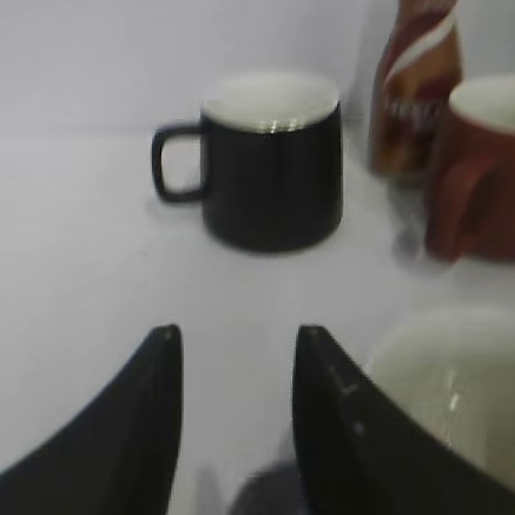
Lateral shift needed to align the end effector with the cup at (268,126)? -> Looks like 2.0 centimeters right.
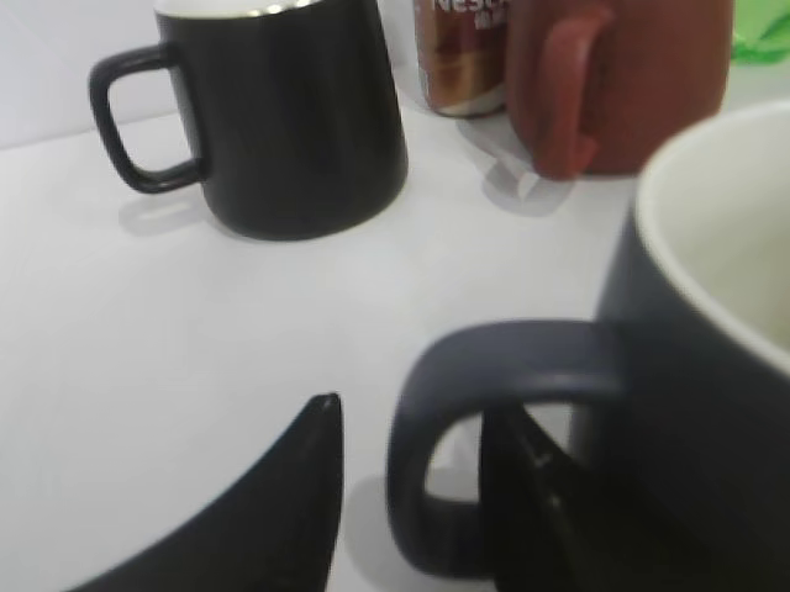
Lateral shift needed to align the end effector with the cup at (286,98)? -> Looks like 4.1 centimeters left.
